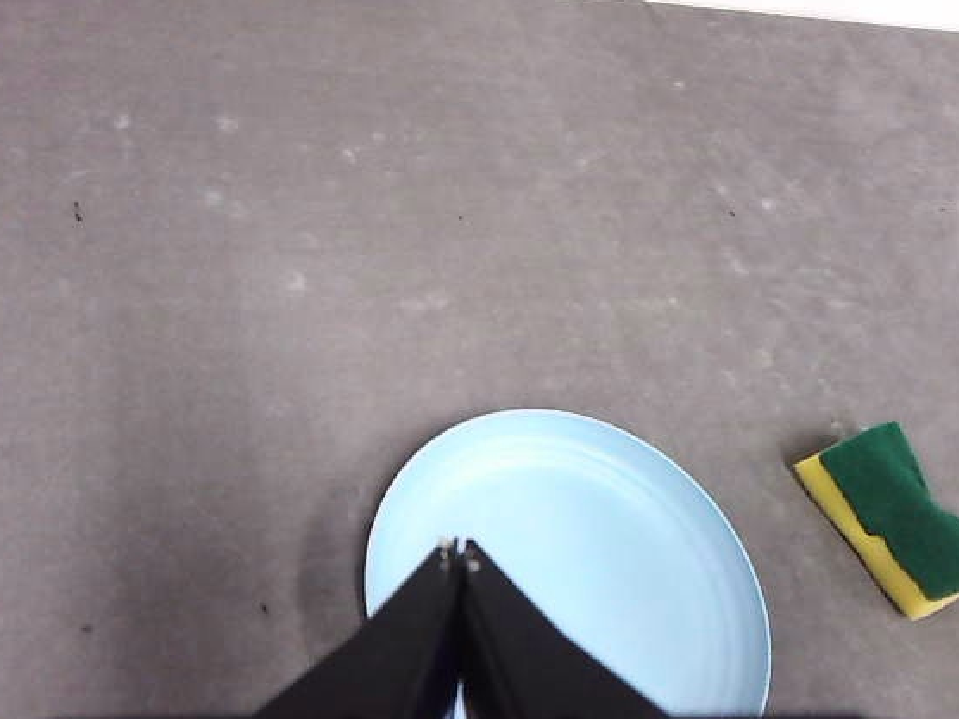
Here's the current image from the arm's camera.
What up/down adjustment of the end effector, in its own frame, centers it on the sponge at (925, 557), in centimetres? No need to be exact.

15 cm down.

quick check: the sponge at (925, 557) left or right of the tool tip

Right.

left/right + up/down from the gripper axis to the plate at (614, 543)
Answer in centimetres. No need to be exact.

8 cm to the right, then 14 cm down.

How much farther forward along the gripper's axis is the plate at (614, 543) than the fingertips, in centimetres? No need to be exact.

25 cm.

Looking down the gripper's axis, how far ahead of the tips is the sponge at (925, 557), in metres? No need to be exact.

0.25 m.

